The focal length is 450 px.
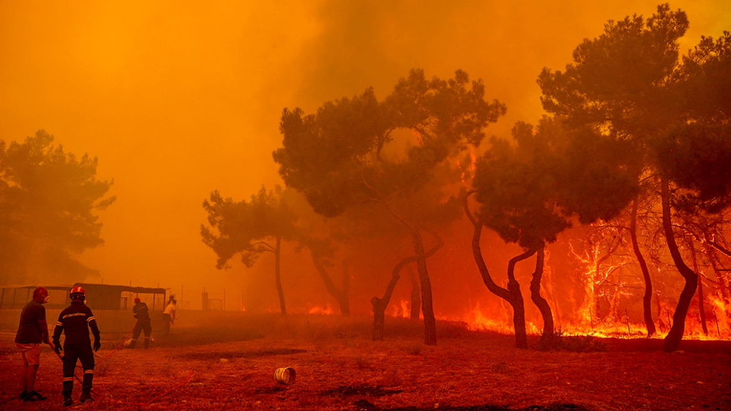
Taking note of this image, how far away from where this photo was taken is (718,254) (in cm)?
2298

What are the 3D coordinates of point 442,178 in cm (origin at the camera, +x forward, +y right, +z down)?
(2894, 498, -171)

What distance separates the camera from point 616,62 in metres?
17.0

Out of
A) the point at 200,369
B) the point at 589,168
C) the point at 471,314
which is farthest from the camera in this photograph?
the point at 471,314

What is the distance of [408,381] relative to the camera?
10727 millimetres

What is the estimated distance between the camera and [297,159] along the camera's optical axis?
2219cm

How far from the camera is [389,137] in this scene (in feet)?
73.4

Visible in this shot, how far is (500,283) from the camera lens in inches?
1604

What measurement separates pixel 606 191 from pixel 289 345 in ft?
48.8

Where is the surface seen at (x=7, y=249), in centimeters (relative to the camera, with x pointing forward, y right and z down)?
(4022, -3202, 395)

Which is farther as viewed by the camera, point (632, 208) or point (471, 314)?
point (471, 314)

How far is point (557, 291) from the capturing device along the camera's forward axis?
40.2 m

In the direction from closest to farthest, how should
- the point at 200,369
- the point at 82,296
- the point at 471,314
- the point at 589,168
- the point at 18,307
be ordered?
the point at 82,296 < the point at 200,369 < the point at 589,168 < the point at 18,307 < the point at 471,314

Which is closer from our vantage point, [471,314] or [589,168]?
[589,168]

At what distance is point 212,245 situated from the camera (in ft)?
124

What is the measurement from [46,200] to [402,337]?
40181 mm

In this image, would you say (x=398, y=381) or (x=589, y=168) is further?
(x=589, y=168)

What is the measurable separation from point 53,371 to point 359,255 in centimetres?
2862

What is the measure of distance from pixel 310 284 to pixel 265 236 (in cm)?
1463

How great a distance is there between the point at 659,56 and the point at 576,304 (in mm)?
27845

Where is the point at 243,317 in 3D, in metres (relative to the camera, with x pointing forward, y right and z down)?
(38.09, -10.37, 9.53)

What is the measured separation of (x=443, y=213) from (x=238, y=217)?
57.4ft

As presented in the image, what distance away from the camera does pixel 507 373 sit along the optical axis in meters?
11.6
